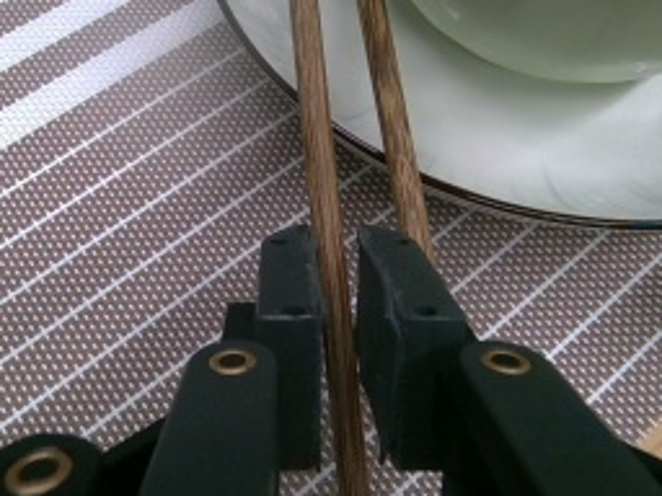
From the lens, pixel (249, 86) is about 15.5 centimeters away.
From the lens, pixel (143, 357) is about 12.6 centimeters away.
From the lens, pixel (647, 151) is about 14.8 centimeters away.
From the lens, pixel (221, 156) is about 14.6 centimeters away.
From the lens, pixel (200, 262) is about 13.6 centimeters away.
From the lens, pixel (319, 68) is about 10.0 centimeters away.
